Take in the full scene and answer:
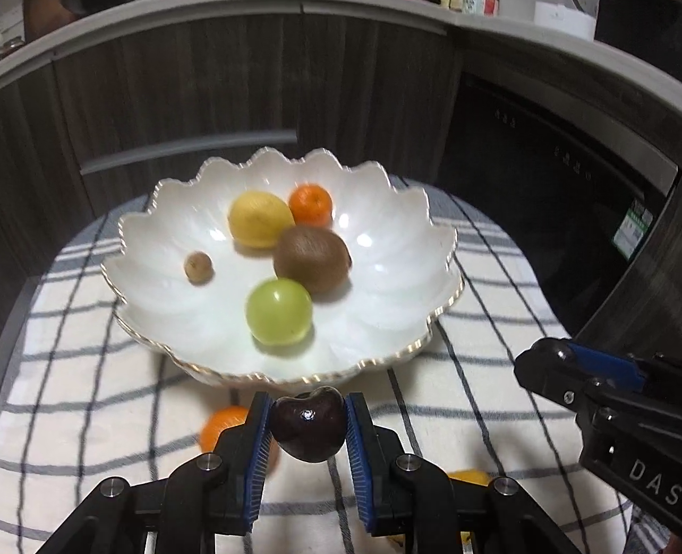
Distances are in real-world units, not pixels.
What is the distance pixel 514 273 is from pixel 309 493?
12.93 inches

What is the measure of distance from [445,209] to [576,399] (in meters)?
0.365

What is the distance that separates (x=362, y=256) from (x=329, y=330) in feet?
0.328

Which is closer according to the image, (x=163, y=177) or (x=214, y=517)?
(x=214, y=517)

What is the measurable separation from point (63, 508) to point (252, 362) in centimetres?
18.6

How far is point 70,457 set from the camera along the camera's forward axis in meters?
0.146

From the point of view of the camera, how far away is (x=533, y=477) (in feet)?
0.597

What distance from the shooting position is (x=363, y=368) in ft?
0.584

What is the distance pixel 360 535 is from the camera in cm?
15.0

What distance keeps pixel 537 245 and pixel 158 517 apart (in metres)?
0.697

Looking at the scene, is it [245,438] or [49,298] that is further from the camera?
[49,298]

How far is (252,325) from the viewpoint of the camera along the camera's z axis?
216mm

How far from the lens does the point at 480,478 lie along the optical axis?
16.1cm

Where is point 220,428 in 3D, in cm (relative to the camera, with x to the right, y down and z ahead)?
(-6.7, 8.4, 16.0)

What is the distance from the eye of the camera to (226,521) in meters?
0.054

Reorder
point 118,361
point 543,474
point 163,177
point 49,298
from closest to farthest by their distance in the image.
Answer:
1. point 543,474
2. point 118,361
3. point 49,298
4. point 163,177

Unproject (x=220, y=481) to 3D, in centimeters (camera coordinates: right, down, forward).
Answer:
(-2.9, 4.9, 6.4)

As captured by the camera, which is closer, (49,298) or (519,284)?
(49,298)

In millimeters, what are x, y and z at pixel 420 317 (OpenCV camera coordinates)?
(58, 28, 230)

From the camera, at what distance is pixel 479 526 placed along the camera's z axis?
0.189ft

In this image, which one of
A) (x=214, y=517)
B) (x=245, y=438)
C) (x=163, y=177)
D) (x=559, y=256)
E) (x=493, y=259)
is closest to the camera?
(x=214, y=517)

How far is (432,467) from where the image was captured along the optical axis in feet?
0.235

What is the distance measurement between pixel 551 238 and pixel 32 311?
2.624 feet
